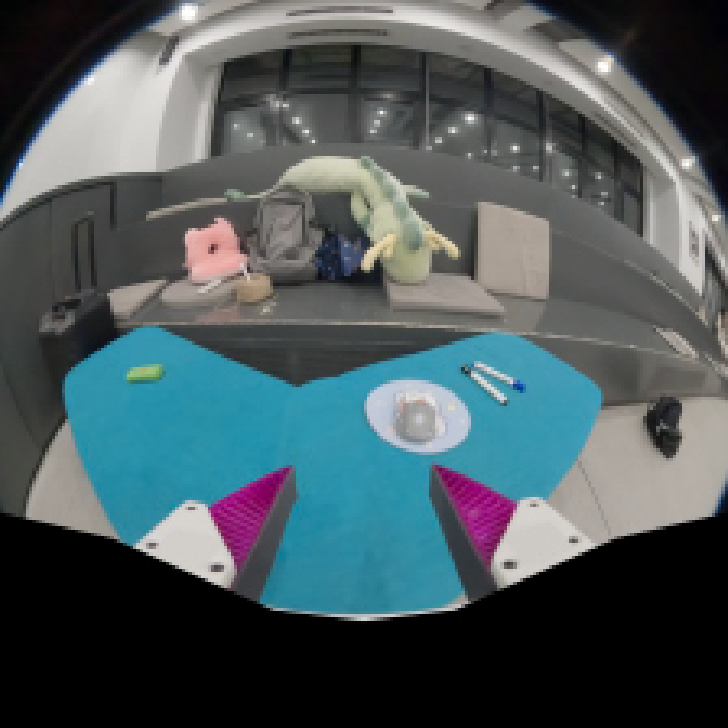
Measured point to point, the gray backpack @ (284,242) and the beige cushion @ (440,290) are 68.4 centimeters apart.
